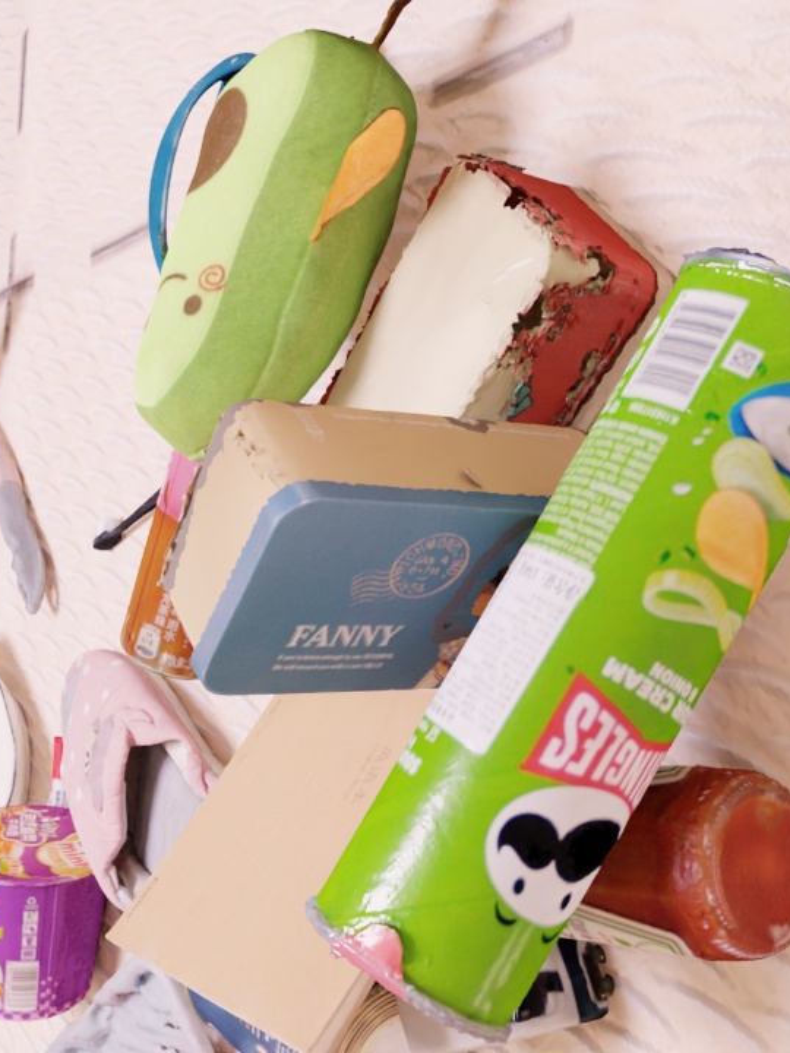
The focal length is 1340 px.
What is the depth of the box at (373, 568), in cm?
46.4
